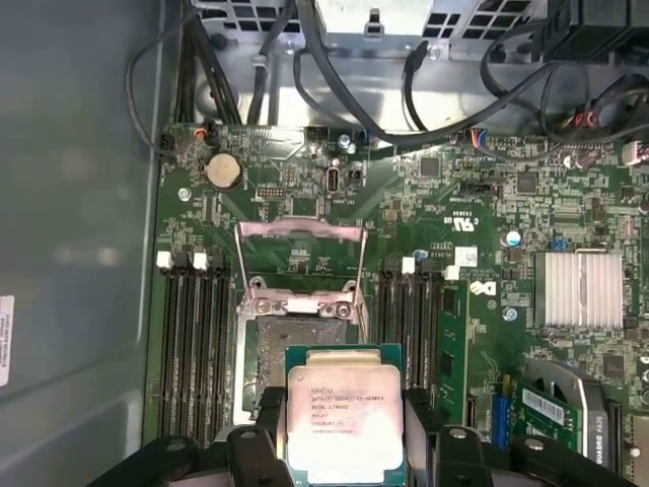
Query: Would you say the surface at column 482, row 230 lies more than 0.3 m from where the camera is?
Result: No.
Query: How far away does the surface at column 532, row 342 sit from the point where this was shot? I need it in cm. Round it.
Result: 23 cm.
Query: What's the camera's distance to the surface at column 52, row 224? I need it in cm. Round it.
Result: 15 cm.
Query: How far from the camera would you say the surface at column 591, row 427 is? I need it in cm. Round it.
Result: 16 cm.
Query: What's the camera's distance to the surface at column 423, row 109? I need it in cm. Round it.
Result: 26 cm.
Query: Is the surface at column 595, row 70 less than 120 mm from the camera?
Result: No.
